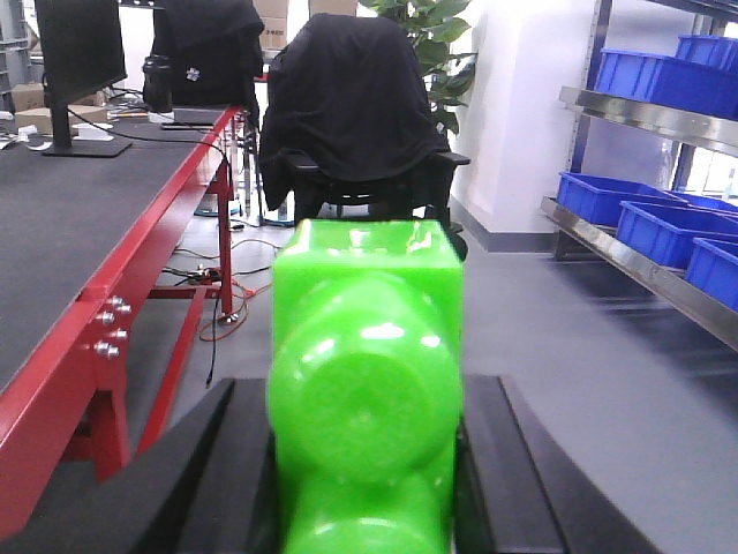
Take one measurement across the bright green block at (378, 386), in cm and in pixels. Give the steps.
True size ≈ 3.0 cm
Opposite edges: (268, 386), (462, 386)
Size in pixels = 462 − 268 = 194 px
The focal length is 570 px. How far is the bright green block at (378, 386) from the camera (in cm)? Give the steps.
Distance from the camera = focal length × true size / size in pixels = 570 × 3.0 / 194 = 8.8 cm
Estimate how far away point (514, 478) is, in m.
0.083
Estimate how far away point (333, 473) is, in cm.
8.7
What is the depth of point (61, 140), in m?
1.486
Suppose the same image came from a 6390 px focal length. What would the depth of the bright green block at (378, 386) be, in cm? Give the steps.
Distance from the camera = focal length × true size / size in pixels = 6390 × 3.0 / 194 = 98.8 cm
